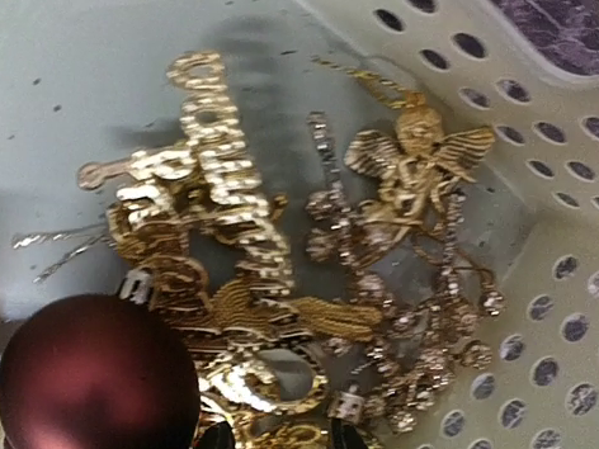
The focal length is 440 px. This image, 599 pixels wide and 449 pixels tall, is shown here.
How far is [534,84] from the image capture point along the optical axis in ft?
0.263

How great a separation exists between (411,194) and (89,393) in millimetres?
94

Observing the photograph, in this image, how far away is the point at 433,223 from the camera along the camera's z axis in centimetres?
12.3

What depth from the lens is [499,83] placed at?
0.292ft

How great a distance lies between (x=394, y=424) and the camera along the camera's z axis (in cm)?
13.1

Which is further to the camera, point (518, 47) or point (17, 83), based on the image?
point (17, 83)

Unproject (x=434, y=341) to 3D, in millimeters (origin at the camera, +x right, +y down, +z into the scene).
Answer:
(43, 37, 130)

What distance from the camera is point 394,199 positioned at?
118 millimetres

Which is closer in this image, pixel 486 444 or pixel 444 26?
pixel 444 26

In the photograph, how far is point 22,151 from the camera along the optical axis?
0.103m

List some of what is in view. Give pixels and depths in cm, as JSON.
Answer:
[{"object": "gold angel", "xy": [411, 166], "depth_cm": 11.6}, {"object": "maroon bauble", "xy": [98, 396], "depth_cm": 7.3}]

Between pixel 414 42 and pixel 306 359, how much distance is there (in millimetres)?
89

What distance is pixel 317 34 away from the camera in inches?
4.46

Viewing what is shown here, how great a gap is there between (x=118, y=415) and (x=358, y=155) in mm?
88

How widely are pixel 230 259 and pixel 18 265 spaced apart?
0.063 meters

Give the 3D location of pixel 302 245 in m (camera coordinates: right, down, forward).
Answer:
(0.001, 0.006, 0.122)

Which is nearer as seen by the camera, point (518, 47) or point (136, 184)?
point (518, 47)

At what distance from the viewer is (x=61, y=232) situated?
0.358 feet
